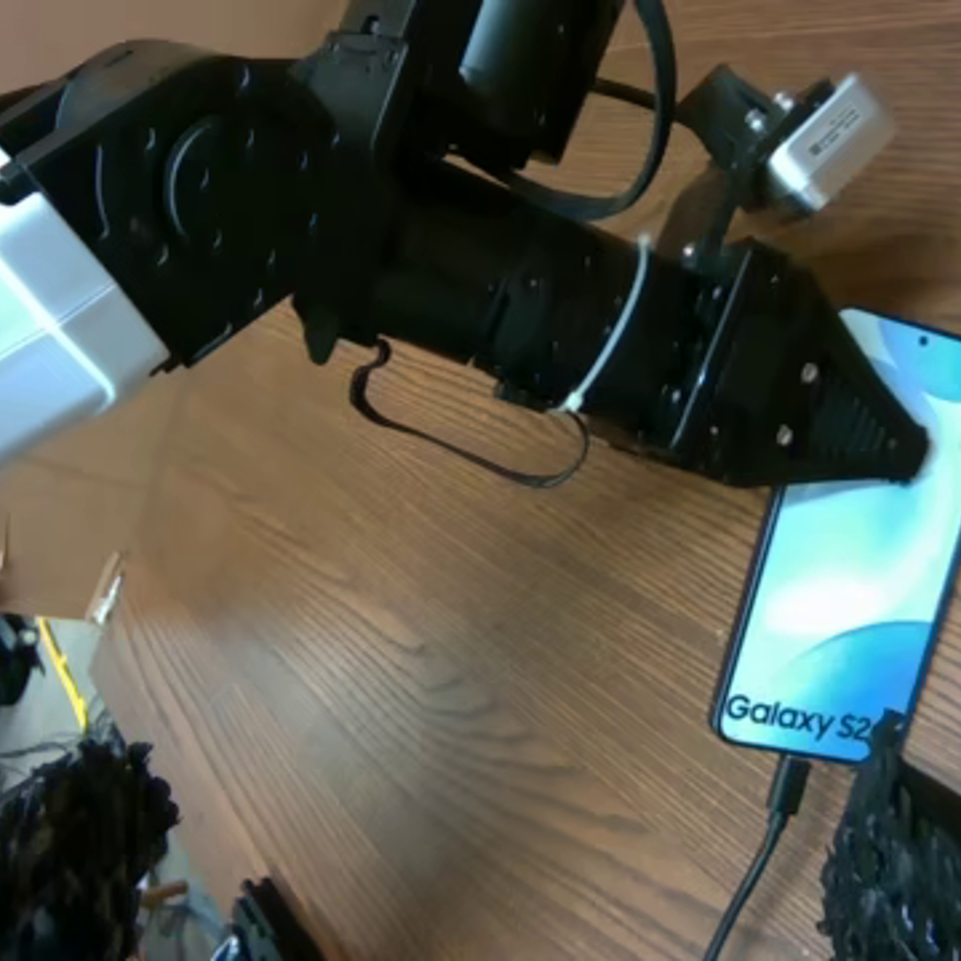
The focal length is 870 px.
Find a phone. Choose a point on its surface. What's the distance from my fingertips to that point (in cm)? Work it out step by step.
Where the fingertips would meet: pixel (500, 794), depth ≈ 9.5 cm
Phone: pixel (863, 537), depth ≈ 31.3 cm
Ahead = object depth - fingertip depth = 31.3 - 9.5 = 21.8 cm
Right of the fingertips ≈ 13.1 cm
Down from the fingertips ≈ -1.3 cm
Straight-line distance = √(ahead² + right² + down²) = √(21.8² + 13.1² + (-1.3)²) = 25.5 cm
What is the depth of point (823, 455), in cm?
27.8
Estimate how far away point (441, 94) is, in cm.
23.7
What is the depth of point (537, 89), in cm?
24.1
